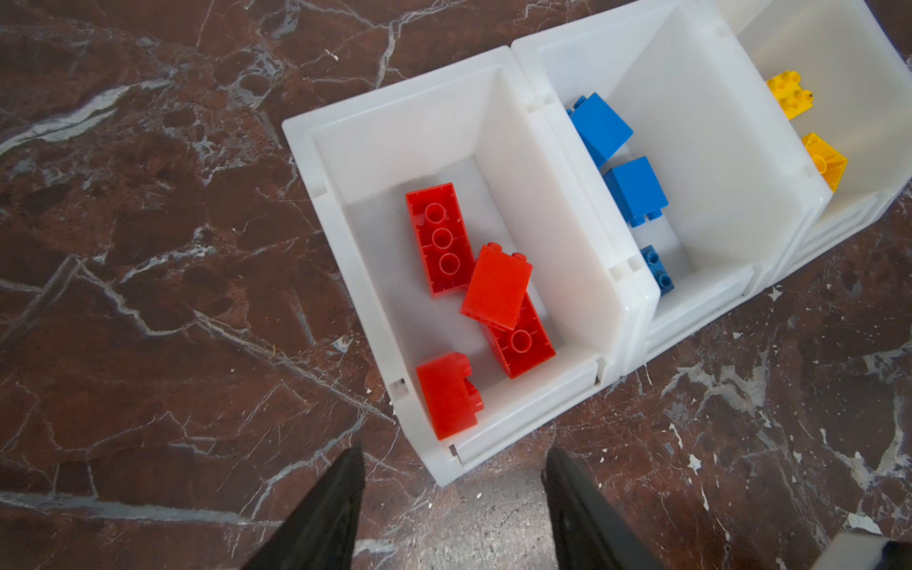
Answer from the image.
Can you tell me which way the gripper should slide sideways to line up with the blue lego located at (603,129)?
a: right
b: left

a

quick one: does the blue lego located at (603,129) move right or left to get to the white bin located at (454,125)?
a: right
b: left

b

